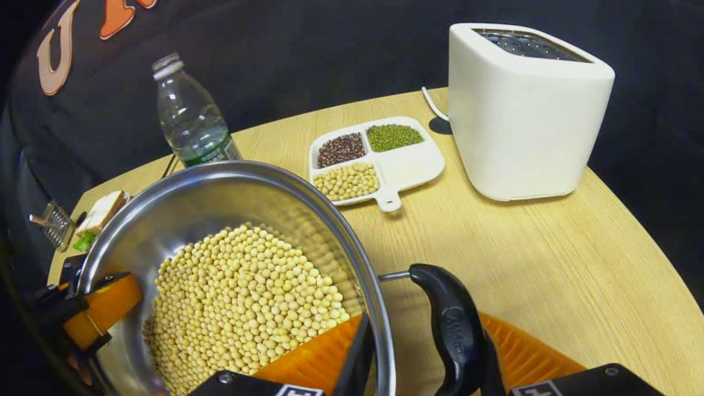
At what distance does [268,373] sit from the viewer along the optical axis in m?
0.09

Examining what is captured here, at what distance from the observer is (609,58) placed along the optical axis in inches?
15.95

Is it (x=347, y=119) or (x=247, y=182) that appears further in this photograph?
(x=347, y=119)

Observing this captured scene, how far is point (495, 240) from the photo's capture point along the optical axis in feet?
0.76

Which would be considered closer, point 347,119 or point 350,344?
point 350,344

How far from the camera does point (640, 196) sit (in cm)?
47.5

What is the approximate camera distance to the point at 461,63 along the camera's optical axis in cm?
25.4

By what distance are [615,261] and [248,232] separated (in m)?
0.34

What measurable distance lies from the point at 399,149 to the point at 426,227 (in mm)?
127

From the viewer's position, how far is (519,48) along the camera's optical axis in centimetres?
22.2

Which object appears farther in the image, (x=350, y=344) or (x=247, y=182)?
(x=247, y=182)

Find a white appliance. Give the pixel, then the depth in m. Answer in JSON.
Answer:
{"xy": [523, 110], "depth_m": 0.180}

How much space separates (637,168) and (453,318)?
31.32 inches

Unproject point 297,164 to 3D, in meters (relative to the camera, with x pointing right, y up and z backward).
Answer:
(-0.077, 0.051, -0.394)

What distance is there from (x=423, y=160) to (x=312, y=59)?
360 millimetres

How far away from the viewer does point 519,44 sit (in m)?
0.23

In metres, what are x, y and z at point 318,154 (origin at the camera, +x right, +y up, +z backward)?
(-0.047, 0.067, -0.386)

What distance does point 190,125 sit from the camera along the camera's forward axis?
0.23 meters
